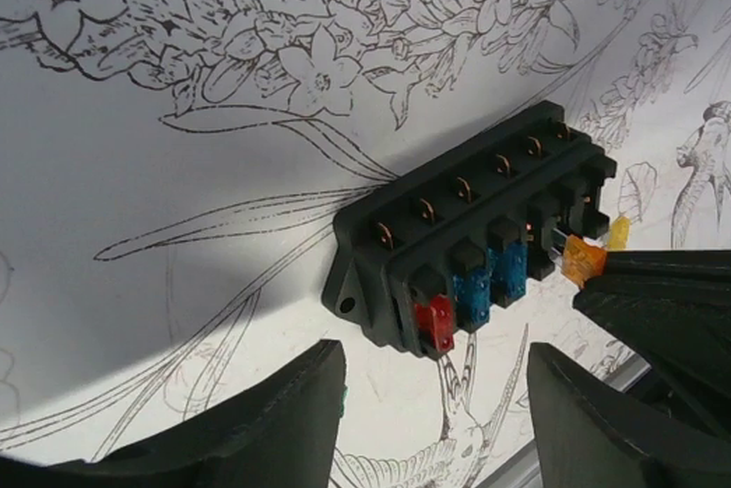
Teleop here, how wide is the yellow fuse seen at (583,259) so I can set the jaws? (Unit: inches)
0.5 in.
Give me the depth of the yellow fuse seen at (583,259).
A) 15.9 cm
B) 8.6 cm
A
